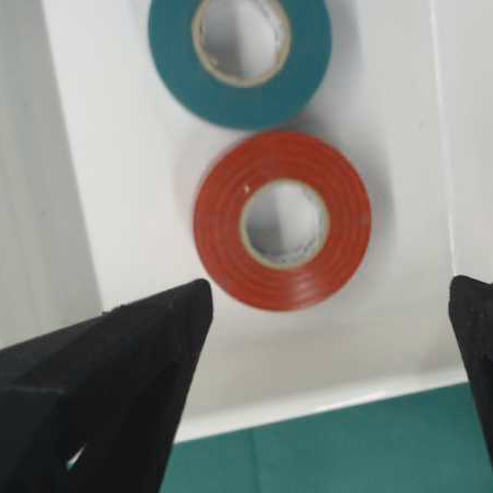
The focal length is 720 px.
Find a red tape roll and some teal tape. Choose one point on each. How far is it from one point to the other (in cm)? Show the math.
Red tape roll: at (273, 156), depth: about 28.6 cm
Teal tape: at (265, 105), depth: about 28.2 cm
Difference across the image: about 2.0 cm
Depth difference = 28.6 - 28.2 = 0.4 cm
Distance = sqrt(difference across the image^2 + depth difference^2) = sqrt(2.0^2 + 0.4^2) = 2.0 cm
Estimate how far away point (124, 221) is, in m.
0.296
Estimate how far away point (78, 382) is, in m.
0.092
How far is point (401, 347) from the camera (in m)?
0.327
